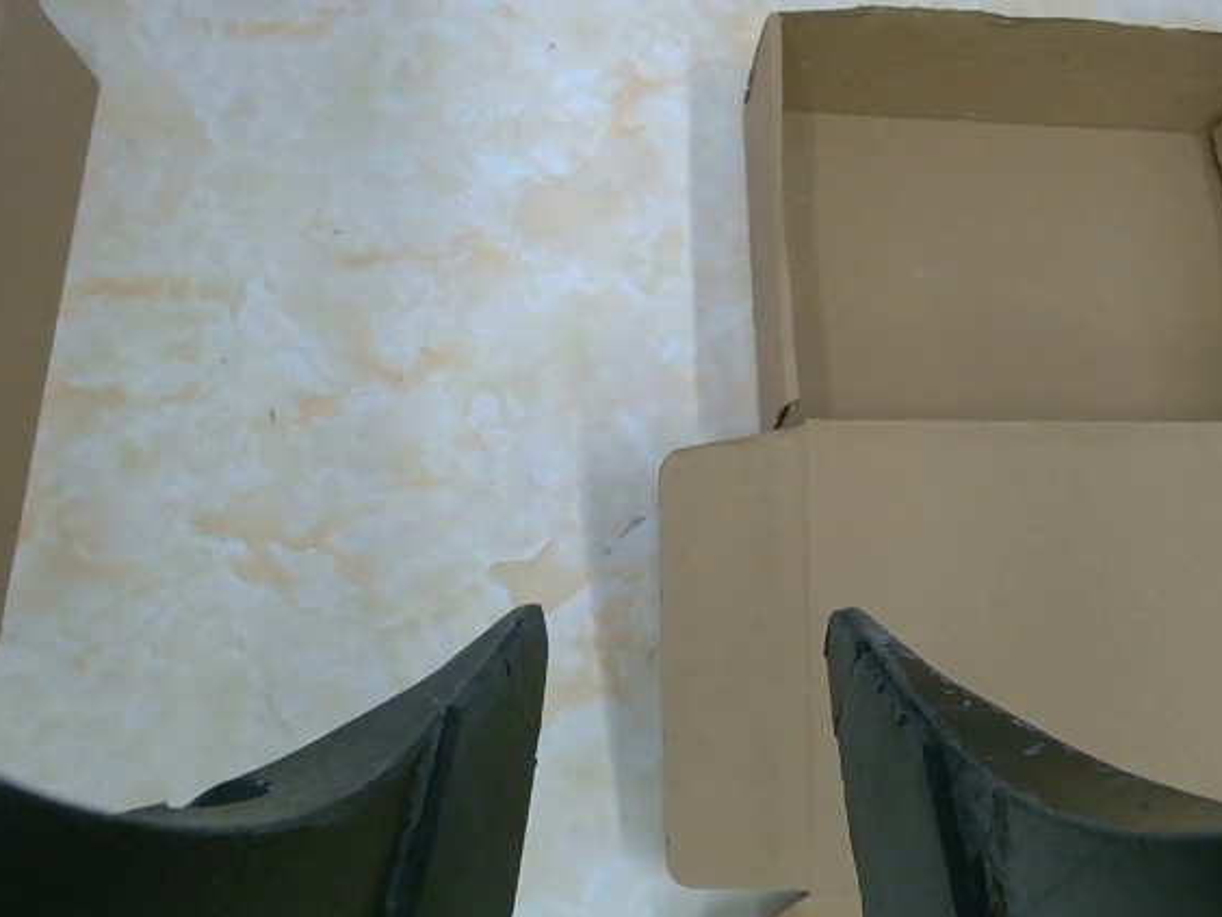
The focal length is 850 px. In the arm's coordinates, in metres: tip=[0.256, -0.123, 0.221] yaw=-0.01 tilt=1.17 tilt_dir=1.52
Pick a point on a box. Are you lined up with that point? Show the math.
Box: at (42, 87)
Where the gripper would land if lowered vertically: (662, 705)
Error right in the image: about -0.264 m
Error up in the image: about 0.250 m
Image right, in the arm's axes = (cos(yaw), sin(yaw)) = (cos(-0.01), sin(-0.01)) = (1.000, -0.010)
Image up, in the arm's axes = (-sin(yaw), cos(yaw)) = (0.010, 1.000)
Move = error right * image right + error up * image up = -0.264 * (1.000, -0.010) + 0.250 * (0.010, 1.000) = (-0.262, 0.253) m
Goal = tip + move = (0.256, -0.123) + (-0.262, 0.253) = (-0.006, 0.130) m
Length of the move = sqrt((-0.262)^2 + 0.253^2) = 0.364 m
Lined up (within 0.02 m)? 0.364 >= 0.02, so no
